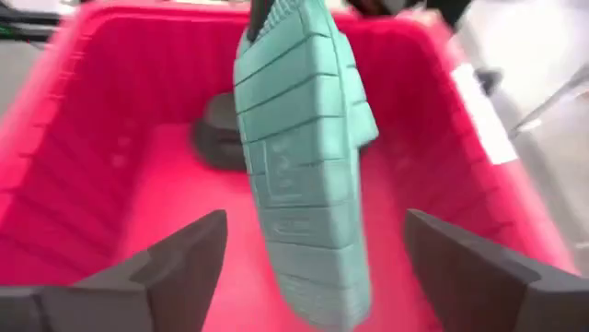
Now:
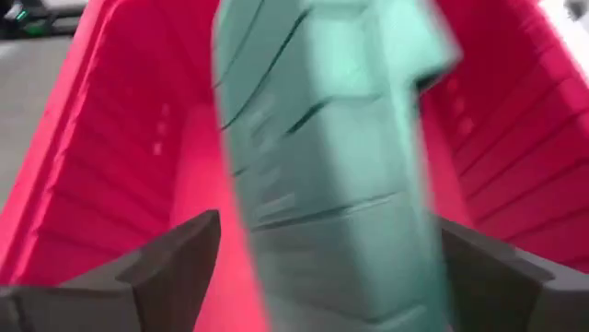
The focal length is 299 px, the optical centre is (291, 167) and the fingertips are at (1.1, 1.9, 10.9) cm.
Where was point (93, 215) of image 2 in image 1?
[49, 221]
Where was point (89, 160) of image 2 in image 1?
[53, 166]
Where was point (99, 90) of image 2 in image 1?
[71, 103]
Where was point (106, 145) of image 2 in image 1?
[70, 154]
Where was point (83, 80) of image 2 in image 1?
[55, 90]
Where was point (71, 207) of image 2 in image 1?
[29, 211]
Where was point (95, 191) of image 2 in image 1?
[54, 198]
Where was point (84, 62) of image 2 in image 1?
[58, 73]
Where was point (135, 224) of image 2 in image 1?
[90, 231]
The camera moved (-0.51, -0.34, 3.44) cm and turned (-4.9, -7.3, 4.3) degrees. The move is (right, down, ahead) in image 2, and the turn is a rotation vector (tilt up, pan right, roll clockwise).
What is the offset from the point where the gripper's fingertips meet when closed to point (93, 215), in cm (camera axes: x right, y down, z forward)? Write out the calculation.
In image 1: (49, 221)
Lens distortion: small
Without the rotation = (49, 221) rotated by (4.9, 7.3, -4.3) degrees = (112, 206)
Shift in x = 112 - 93 = 19 px
Pixels from centre = 112 - 291 = -179 px
Depth = (focal length * move right - pixels from centre * move ahead) / shift = (299 * (-0.51) - (-179) * 3.44) / 19 = (-152.49 - (-615.76)) / 19 = 463.27 / 19 = 24.4 cm
Right of the camera = (x - centre x) * depth / focal length = (93 - 291) * 24.4 / 299 = -16.2 cm
Down from the camera = (y - centre y) * depth / focal length = (215 - 167) * 24.4 / 299 = 3.9 cm
Offset = (right, down, depth) - fingertips = (-16.2, 3.9, 24.4) - (1.1, 1.9, 10.9) = (-17.3, 2.0, 13.5) cm
Between the fingers? no
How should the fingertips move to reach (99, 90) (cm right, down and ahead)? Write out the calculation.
In image 1: (71, 103)
Lens distortion: small, but there's too little parallax to triangulate reliably
Depth by eye ≈ 27.2 cm
Right of the camera = (x - centre x) * depth / focal length = (99 - 291) * 27.2 / 299 = -17.5 cm
Down from the camera = (y - centre y) * depth / focal length = (90 - 167) * 27.2 / 299 = -7.0 cm
Offset = (right, down, depth) - fingertips = (-17.5, -7.0, 27.2) - (1.1, 1.9, 10.9) = (-18.6, -8.9, 16.3) cm
Between the fingers? no
